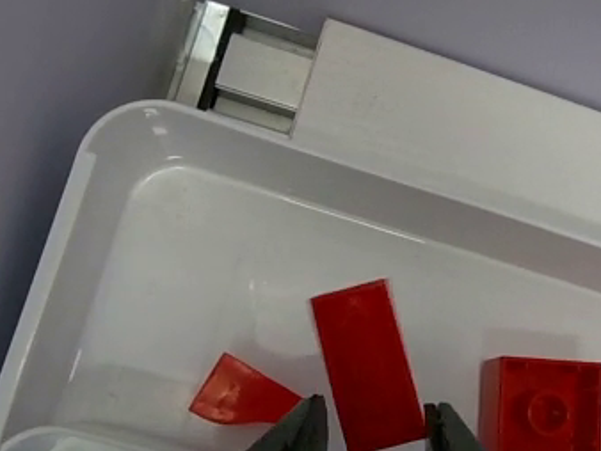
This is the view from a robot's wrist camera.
end effector to the square red brick axial: 3.1 cm
gripper lateral delta to the white tray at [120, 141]: 7.0 cm left
sideways move to the small red wedge: 4.2 cm left
gripper lateral delta to the square red brick: 4.8 cm right
axial distance tip to the white tray: 7.5 cm
